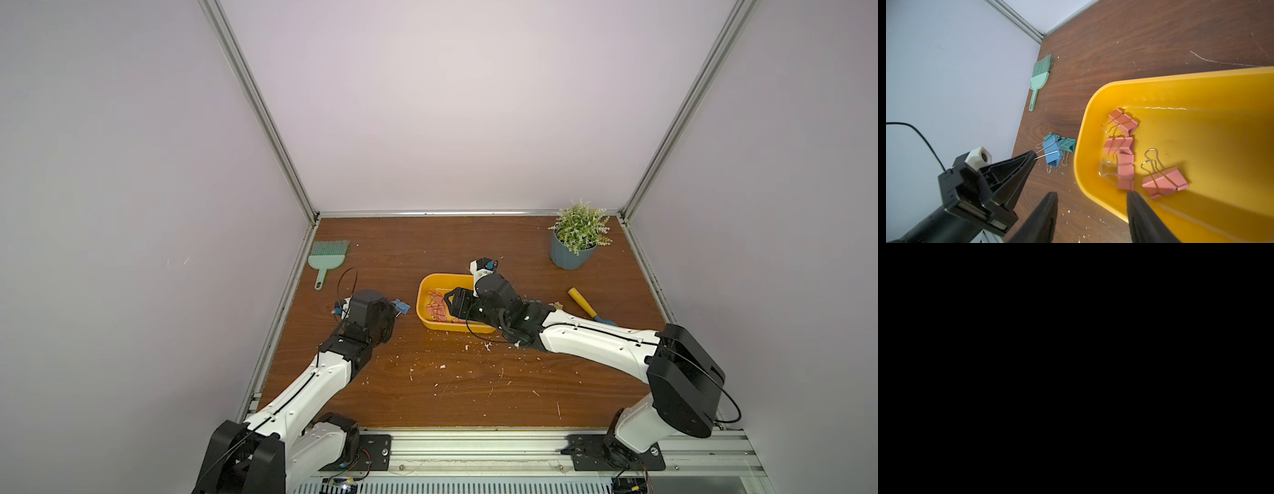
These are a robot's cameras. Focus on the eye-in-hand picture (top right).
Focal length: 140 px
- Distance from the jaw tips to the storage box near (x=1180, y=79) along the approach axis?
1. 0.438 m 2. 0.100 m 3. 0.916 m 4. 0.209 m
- 2.
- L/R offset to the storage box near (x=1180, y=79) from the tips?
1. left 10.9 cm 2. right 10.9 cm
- 2.
